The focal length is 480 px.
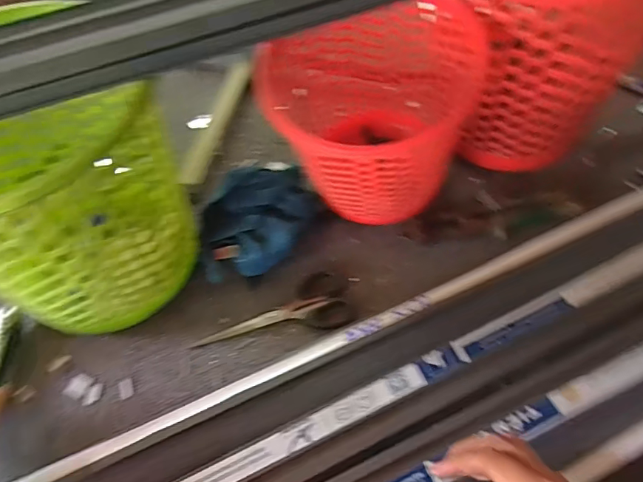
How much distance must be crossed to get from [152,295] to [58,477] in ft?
0.562

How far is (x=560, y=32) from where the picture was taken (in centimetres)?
41.9

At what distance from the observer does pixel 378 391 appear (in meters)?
0.435

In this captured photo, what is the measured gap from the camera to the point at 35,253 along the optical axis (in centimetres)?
34.8

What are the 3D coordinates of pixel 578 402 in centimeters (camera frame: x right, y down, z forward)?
(22.4, 14.1, 41.7)

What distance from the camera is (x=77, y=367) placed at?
491 mm

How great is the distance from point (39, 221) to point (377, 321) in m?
0.304

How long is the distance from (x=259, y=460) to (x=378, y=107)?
0.402 metres

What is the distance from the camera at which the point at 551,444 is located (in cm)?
47.1

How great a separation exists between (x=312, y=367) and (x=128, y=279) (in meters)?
0.189

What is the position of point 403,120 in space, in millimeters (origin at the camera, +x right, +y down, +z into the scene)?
(99, -144, 573)

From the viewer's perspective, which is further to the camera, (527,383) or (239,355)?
(239,355)

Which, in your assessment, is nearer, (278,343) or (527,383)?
(527,383)

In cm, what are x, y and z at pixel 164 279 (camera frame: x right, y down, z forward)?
(-15.6, 3.8, 47.6)

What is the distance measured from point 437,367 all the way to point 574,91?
0.981ft

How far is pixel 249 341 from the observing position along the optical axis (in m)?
0.494

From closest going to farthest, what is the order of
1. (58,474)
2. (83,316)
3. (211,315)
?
1. (58,474)
2. (83,316)
3. (211,315)

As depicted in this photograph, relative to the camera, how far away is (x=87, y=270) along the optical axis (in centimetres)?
39.5

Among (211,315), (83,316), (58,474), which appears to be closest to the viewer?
(58,474)

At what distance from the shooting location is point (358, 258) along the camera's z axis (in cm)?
53.3

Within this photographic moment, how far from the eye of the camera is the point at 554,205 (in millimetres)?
531

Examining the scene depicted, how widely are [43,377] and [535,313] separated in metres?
0.493
